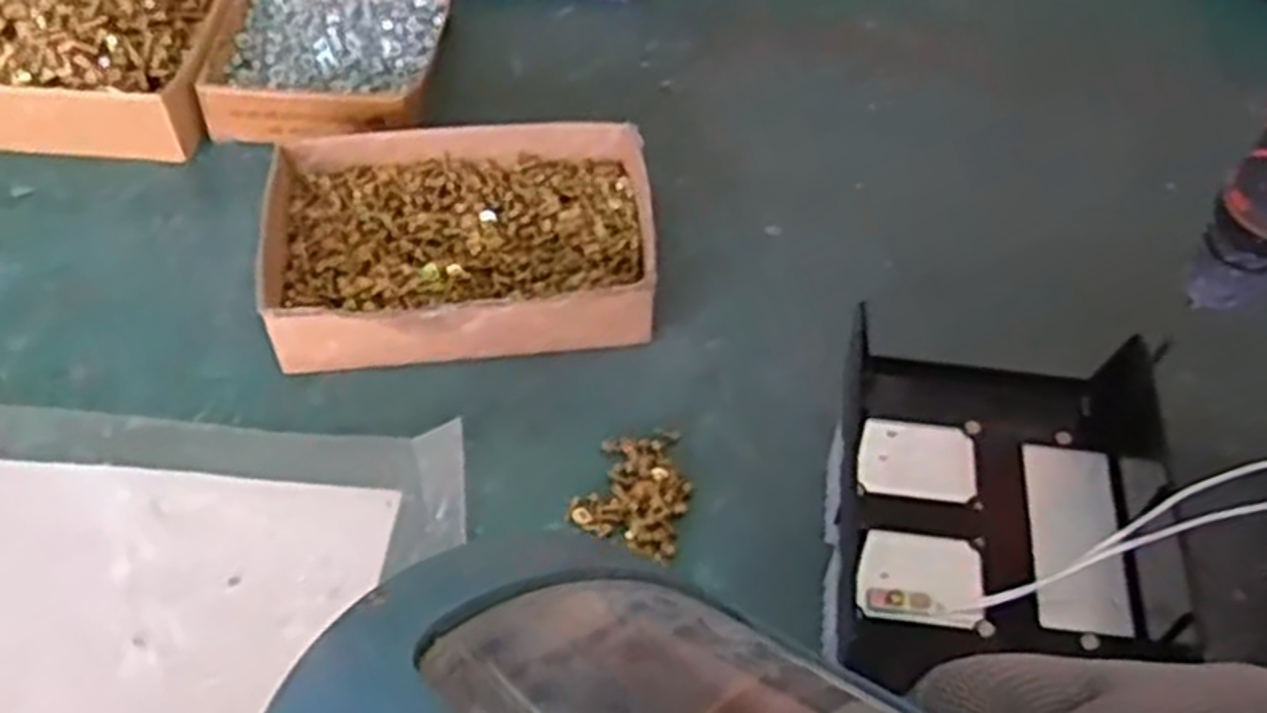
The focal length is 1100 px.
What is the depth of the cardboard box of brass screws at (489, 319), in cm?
63.8
